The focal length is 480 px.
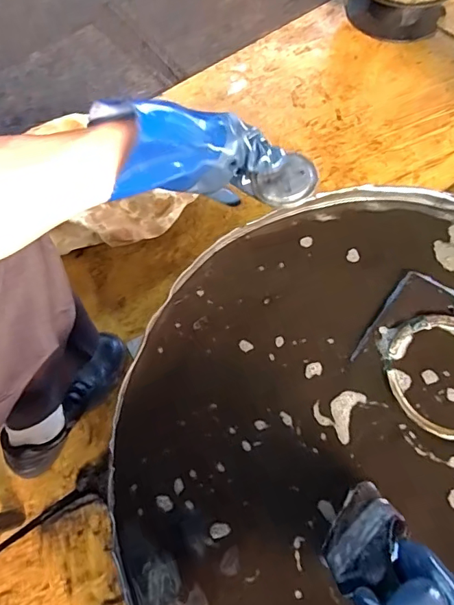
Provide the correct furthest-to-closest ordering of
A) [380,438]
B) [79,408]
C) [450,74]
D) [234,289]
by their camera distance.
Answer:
[450,74] > [79,408] > [234,289] > [380,438]

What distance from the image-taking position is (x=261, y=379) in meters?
0.487

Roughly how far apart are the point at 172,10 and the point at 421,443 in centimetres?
134.9

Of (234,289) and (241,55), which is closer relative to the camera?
(234,289)

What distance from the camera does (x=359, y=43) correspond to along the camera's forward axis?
129.4 centimetres

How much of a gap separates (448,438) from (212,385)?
0.220 metres

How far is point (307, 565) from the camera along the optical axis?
16.69 inches

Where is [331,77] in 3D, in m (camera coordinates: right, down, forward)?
(0.267, -0.588, 1.232)

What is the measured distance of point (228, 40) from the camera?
1.280m

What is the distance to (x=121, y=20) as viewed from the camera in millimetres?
1312

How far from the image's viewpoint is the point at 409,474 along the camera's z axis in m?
0.462

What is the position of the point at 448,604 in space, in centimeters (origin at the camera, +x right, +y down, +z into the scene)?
(12.3, 16.9, 29.9)

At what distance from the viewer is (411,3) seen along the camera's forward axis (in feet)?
3.971

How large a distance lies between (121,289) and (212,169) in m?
0.539

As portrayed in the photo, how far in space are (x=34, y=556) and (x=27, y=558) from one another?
0.43 inches

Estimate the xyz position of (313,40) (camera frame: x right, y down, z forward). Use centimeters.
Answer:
(23.2, -72.1, 128.7)

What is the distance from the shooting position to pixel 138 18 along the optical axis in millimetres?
1316

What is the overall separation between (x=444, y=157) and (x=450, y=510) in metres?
0.890

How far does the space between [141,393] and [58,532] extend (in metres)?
0.451

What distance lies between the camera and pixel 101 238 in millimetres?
920

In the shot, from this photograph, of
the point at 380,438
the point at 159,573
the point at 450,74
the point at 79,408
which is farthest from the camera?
the point at 450,74

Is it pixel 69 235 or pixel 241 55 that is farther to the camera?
pixel 241 55

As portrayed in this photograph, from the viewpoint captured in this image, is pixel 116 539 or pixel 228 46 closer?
pixel 116 539
